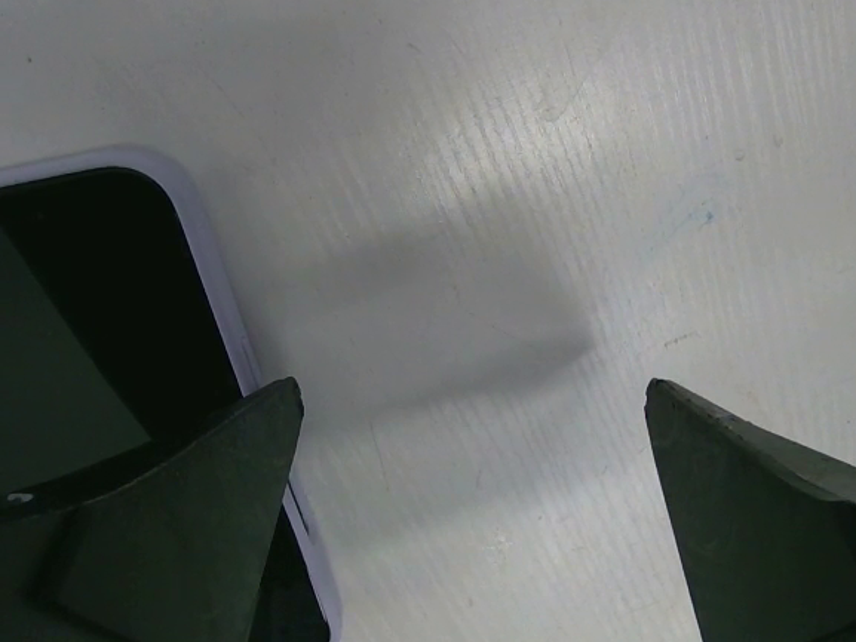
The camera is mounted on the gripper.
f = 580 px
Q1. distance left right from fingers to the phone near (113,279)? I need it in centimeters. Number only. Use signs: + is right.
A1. -8.2

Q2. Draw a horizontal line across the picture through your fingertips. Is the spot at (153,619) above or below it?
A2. below

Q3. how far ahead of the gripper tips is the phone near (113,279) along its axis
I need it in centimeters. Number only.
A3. 1.1

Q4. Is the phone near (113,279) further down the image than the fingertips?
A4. no

